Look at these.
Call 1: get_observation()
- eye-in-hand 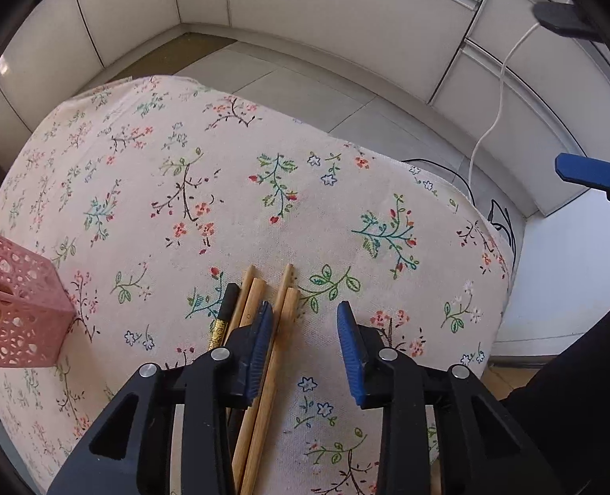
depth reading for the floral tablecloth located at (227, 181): 0.15 metres
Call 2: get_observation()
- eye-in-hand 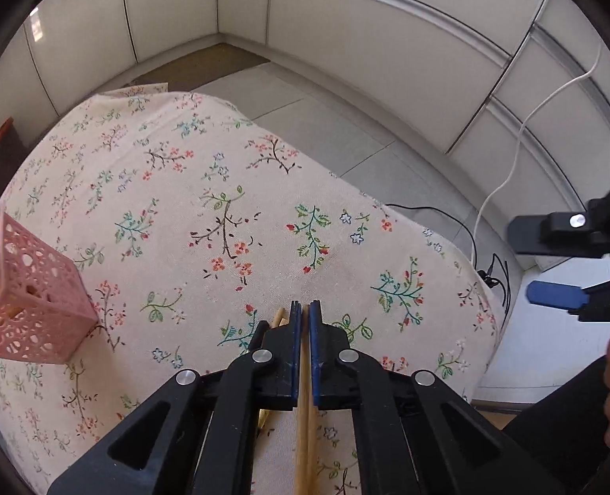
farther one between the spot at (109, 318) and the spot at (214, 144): the spot at (214, 144)
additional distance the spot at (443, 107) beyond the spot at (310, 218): 0.24 metres
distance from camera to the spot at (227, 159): 0.20 metres
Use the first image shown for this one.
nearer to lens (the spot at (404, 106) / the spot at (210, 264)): the spot at (210, 264)
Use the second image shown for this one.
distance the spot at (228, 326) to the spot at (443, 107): 0.59 metres
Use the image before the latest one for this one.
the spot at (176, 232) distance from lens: 0.14 metres
